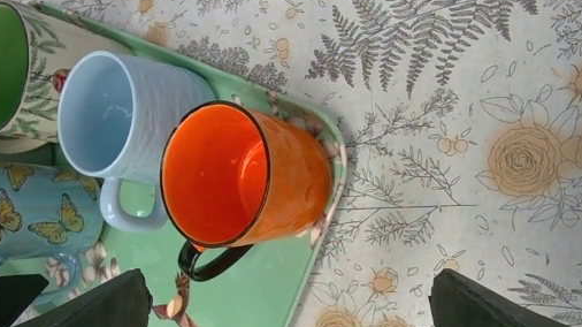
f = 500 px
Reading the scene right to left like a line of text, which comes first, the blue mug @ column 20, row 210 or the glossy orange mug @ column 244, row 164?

the glossy orange mug

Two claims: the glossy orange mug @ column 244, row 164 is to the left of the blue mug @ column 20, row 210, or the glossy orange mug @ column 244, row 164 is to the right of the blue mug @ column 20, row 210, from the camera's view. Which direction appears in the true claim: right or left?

right

